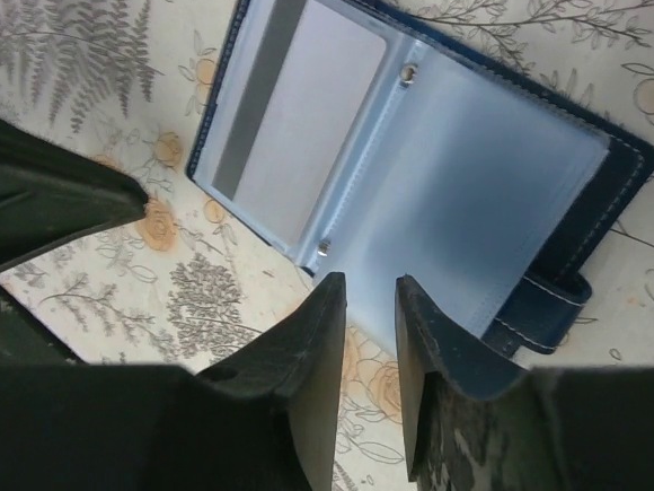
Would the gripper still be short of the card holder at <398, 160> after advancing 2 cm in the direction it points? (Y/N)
Y
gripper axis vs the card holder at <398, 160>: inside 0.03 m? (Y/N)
Y
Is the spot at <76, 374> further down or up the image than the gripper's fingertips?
down
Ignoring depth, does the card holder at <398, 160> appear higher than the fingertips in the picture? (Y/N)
Y
